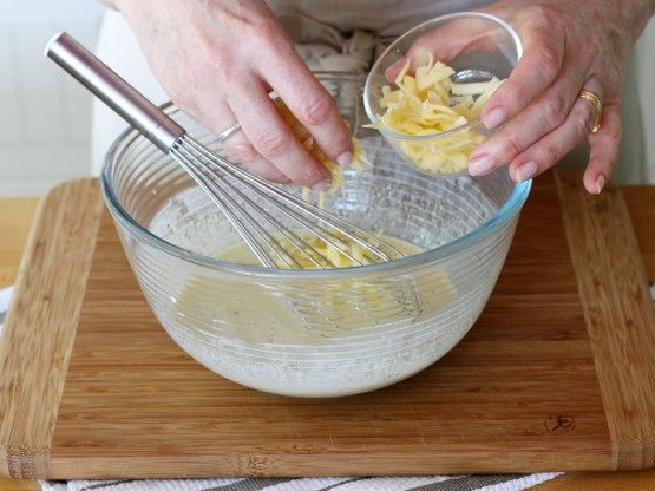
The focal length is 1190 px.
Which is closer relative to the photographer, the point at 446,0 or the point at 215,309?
the point at 215,309

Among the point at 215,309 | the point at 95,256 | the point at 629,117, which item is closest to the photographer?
the point at 215,309

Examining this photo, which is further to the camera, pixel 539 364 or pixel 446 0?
pixel 446 0

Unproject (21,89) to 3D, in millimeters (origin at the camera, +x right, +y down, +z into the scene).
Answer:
(-572, -293, 2215)

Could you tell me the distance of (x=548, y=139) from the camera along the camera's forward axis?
955 millimetres

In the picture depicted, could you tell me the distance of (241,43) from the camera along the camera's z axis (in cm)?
91

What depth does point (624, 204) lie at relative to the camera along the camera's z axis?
1.19 m

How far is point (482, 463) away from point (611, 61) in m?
0.38

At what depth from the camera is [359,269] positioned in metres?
0.82

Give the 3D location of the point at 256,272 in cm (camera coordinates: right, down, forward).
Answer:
(-5, 2, 83)

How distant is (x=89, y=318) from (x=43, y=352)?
0.06 meters

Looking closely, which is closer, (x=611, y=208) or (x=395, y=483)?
(x=395, y=483)

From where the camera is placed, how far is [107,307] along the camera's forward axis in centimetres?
107

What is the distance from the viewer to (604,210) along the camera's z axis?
3.90ft

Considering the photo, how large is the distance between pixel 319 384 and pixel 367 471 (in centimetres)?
8

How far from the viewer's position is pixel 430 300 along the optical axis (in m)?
0.88

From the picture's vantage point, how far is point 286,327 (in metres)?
0.87

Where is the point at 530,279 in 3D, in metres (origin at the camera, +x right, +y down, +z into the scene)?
(0.19, 0.03, 1.10)

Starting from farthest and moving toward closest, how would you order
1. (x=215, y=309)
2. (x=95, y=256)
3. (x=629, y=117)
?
(x=629, y=117)
(x=95, y=256)
(x=215, y=309)

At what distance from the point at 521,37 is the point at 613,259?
0.85 ft

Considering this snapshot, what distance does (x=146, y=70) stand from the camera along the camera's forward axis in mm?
1312

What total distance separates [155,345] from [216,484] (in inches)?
6.4

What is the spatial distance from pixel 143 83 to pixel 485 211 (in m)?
0.46
